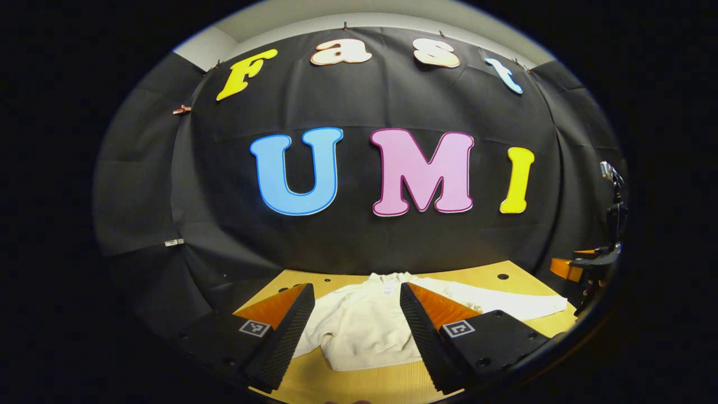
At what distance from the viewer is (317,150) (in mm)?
549

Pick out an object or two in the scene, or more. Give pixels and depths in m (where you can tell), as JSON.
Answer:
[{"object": "white garment", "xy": [364, 325], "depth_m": 0.402}, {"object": "black cloth wall", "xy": [359, 224], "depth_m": 0.607}, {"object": "light wooden table", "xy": [359, 384]}]

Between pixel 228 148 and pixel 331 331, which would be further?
pixel 228 148

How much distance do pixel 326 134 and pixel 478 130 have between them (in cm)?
52.4

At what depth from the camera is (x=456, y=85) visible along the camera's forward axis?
42.6cm

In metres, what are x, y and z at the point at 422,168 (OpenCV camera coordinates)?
(0.200, -0.138, 0.530)

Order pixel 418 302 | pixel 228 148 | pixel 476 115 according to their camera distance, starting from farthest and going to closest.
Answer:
1. pixel 228 148
2. pixel 476 115
3. pixel 418 302

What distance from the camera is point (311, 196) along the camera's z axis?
1.901ft

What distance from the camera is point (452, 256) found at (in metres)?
0.616

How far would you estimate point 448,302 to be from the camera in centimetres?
10.0

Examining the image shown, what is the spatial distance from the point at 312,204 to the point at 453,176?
1.579 feet

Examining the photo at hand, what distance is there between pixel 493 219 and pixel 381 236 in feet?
1.422

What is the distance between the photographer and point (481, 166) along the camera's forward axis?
0.493 meters

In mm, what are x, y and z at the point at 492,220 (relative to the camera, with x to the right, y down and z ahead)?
(495, 58, 532)

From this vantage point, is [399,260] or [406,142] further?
[399,260]

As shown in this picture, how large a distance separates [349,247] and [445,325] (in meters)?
0.603

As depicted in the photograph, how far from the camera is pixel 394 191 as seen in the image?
55.5 cm

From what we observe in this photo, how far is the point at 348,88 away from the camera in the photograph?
1.612ft
